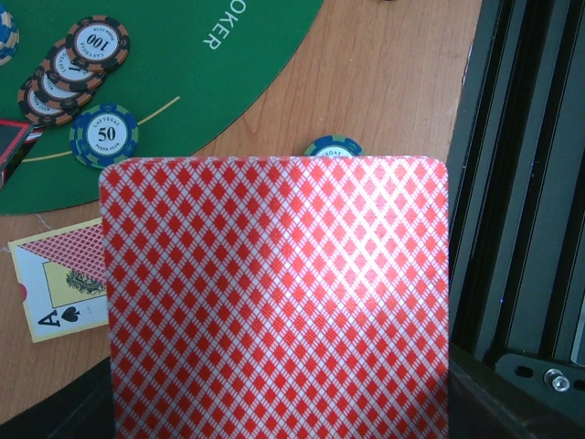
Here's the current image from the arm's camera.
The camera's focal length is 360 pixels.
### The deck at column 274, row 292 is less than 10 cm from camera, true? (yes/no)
Yes

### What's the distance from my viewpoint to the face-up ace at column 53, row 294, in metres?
0.218

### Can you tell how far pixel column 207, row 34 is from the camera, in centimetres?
23.4

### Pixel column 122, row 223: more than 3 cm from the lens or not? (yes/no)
Yes

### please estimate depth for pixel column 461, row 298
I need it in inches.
9.6

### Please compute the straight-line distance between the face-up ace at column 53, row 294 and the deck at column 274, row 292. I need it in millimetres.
213

